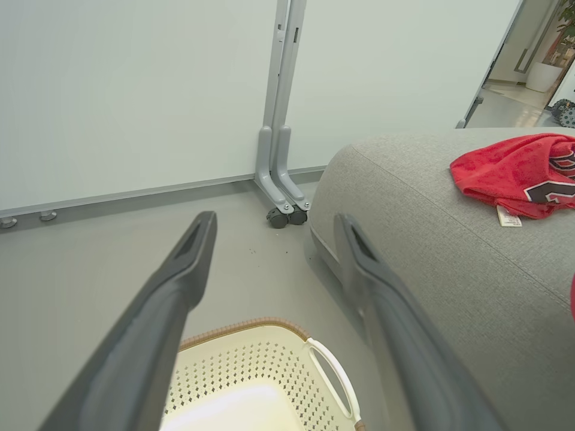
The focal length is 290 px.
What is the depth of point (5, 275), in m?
0.61
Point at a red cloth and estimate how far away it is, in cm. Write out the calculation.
Pixel: (520, 174)
Endpoints: (517, 138), (543, 217)
Size in pixels = √((543 − 517)² + (217 − 138)²) = 83 px
Real size ≈ 11.5 cm
Distance = focal length × real size / size in pixels = 290 × 11.5 / 83 = 40.2 cm
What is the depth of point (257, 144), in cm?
88.4
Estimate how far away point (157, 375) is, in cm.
6.1
